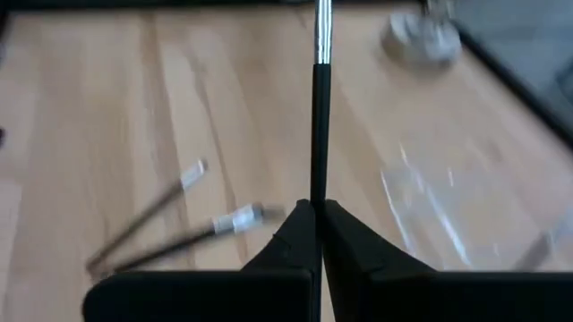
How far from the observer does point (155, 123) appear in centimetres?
32.9

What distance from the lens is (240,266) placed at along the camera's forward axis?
256 millimetres

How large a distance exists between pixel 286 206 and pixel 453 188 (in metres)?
0.21

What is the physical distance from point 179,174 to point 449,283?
29.4 centimetres

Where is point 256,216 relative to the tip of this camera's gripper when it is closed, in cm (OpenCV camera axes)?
(-4.1, 3.4, 17.6)

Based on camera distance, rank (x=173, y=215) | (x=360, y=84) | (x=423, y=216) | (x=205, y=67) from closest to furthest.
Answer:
(x=173, y=215), (x=423, y=216), (x=205, y=67), (x=360, y=84)

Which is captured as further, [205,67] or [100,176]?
[205,67]

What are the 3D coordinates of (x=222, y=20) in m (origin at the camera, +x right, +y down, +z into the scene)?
(-0.106, -0.232, 0.469)

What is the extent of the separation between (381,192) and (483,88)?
0.32 m

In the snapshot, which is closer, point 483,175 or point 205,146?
point 205,146

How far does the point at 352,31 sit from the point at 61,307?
53.7 cm

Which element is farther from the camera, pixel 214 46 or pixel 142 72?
pixel 214 46

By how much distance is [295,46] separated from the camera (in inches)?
18.10

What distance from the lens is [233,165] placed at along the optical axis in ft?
1.03

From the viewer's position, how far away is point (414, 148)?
0.38 m

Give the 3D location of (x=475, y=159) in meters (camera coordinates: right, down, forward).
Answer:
(0.251, -0.004, 0.384)

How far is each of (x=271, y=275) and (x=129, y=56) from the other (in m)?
0.43

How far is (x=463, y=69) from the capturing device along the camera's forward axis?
1.662ft

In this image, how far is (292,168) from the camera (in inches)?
12.84

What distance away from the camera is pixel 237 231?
0.896 feet

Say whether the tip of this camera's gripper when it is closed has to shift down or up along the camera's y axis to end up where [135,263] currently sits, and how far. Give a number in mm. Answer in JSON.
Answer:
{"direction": "down", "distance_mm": 66}

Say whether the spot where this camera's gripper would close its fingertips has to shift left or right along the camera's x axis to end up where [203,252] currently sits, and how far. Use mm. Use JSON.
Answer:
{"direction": "left", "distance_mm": 85}

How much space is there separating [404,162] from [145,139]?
30.4 centimetres

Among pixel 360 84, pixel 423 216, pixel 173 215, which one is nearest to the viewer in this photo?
pixel 173 215

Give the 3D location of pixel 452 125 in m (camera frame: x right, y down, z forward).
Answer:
(0.237, -0.054, 0.415)

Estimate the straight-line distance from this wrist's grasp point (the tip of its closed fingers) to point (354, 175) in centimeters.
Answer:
23.5

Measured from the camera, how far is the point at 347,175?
0.33 meters
